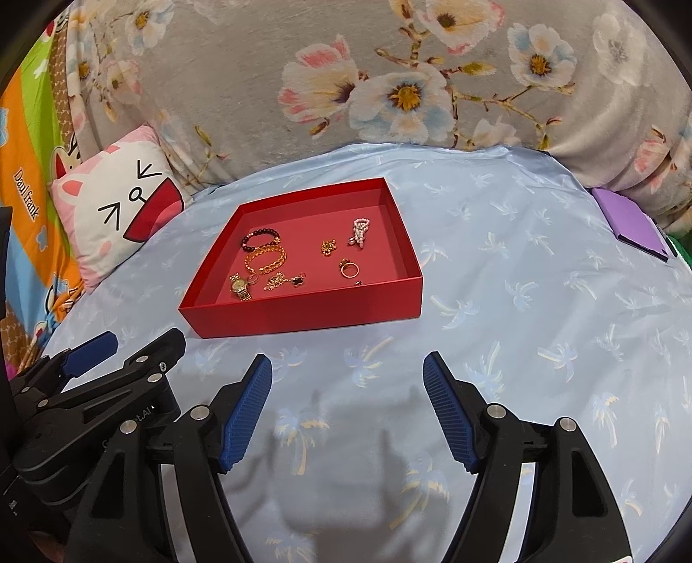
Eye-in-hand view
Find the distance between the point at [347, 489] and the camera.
5.8 in
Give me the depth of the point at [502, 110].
15.6 in
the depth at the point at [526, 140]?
17.1 in
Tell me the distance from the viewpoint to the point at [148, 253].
18.4 in
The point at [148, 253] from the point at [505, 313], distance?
25.5 in
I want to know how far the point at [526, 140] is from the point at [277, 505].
28.8 in
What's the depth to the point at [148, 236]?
19.8 in
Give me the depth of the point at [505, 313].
9.1 in
